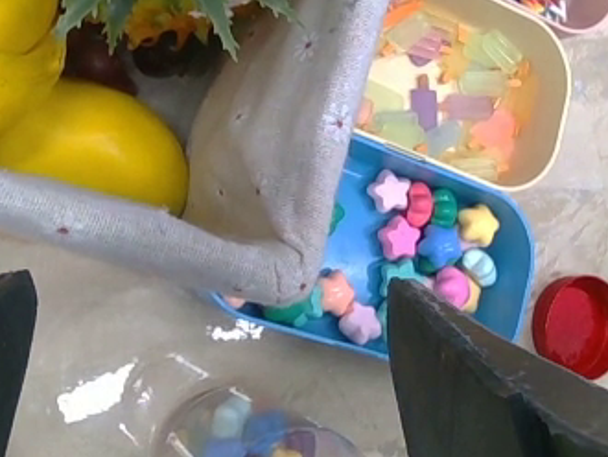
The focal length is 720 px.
From the lens, the surface at 369,430 is about 409 millimeters away.
The distance between the lens and the surface at 15,157 is 263 millimeters.
A string stretched from the surface at 590,275 to the surface at 120,85 would measure 309 millimeters.
